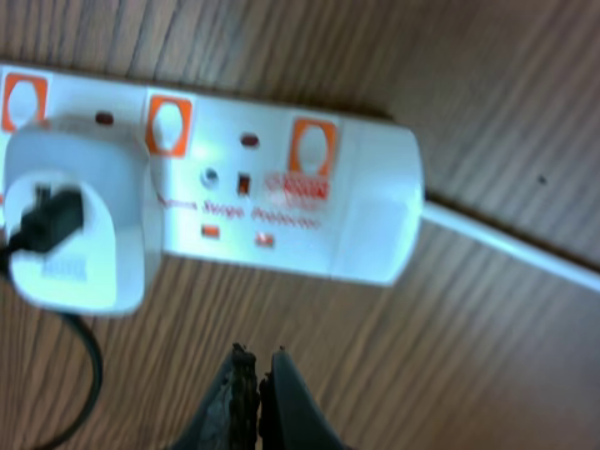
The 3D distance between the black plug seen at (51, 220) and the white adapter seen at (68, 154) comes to 2.4 centimeters.
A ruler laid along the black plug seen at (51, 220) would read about 2.4 centimeters.
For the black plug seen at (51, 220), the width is 1.1 centimeters.
